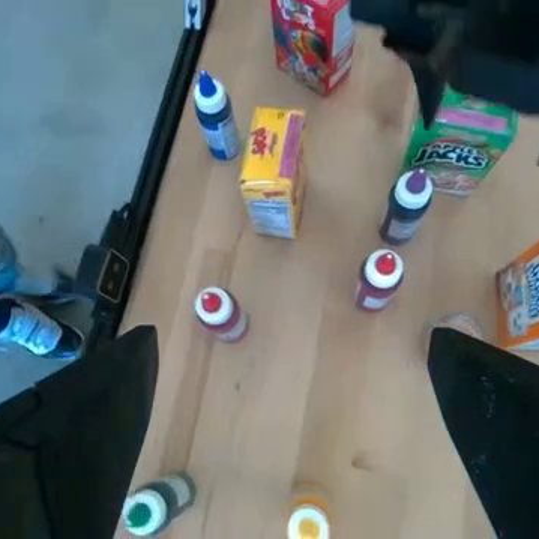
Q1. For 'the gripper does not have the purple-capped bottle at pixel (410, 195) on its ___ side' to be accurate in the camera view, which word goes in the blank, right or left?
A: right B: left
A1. B: left

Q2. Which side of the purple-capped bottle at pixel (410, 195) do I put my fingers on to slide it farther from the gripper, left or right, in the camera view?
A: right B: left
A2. B: left

